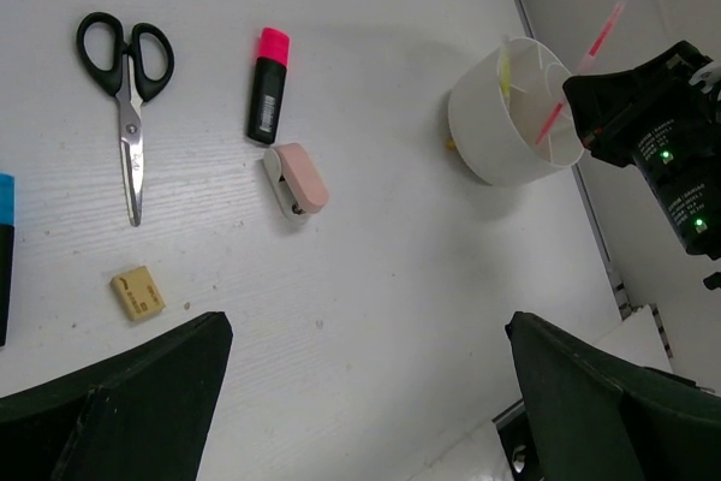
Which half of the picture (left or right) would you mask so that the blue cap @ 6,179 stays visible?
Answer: right
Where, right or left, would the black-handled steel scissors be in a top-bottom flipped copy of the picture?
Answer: left
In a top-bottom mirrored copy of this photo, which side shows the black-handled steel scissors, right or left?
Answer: left
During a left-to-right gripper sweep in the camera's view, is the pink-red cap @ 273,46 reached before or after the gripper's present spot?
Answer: before
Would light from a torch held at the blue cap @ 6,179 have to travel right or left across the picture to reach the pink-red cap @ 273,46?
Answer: right
